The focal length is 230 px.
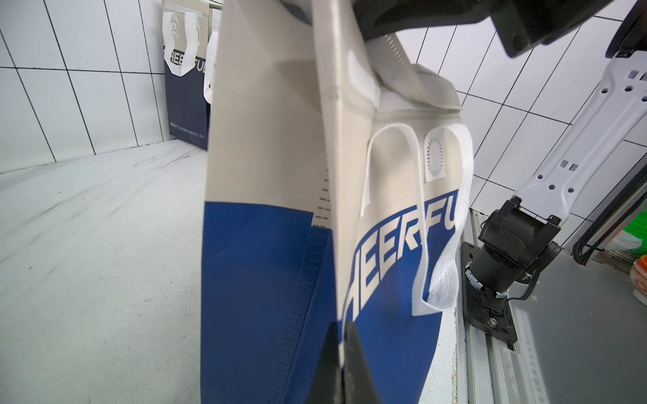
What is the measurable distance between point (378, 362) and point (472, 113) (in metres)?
0.60

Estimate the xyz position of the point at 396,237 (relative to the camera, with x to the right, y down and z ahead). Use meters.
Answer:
(0.037, 0.019, 0.136)

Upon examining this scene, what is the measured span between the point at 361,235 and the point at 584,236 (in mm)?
709

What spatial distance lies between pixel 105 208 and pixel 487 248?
0.60 meters

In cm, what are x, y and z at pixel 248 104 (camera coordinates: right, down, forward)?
(-3.2, -3.4, 8.3)

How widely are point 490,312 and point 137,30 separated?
817 millimetres

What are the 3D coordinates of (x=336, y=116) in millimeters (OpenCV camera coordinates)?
(0, -23, 64)

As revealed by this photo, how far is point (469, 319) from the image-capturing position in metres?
0.33

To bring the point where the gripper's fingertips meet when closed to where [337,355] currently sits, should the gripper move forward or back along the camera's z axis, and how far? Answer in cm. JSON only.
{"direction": "back", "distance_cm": 2.2}

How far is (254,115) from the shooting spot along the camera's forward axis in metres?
0.09

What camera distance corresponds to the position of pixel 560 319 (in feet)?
1.23

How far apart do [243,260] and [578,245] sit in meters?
0.76

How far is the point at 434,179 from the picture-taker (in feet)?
0.51

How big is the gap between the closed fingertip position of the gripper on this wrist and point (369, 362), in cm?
3.7

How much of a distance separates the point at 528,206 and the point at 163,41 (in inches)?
30.18

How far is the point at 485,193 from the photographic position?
0.61 metres

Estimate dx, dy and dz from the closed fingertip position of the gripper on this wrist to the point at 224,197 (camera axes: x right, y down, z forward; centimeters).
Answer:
(-4.9, -5.3, 0.5)

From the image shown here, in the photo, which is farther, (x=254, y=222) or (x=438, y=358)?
(x=438, y=358)

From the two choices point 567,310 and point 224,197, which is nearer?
point 224,197

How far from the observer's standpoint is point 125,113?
500 mm

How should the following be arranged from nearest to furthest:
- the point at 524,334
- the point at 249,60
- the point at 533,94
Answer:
the point at 249,60 → the point at 524,334 → the point at 533,94

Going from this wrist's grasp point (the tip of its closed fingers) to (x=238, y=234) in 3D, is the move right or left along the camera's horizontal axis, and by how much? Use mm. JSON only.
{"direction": "left", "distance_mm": 45}

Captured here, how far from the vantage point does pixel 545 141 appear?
517mm

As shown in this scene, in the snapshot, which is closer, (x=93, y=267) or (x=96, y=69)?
(x=93, y=267)

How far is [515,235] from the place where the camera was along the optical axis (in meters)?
0.32

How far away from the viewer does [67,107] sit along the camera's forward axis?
0.42m

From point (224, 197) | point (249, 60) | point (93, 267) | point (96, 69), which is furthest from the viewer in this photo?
point (96, 69)
